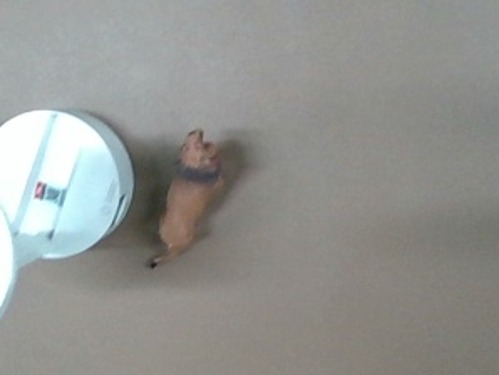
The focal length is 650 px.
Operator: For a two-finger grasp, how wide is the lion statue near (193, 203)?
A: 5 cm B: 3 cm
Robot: B
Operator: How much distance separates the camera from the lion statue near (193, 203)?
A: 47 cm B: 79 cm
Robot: A
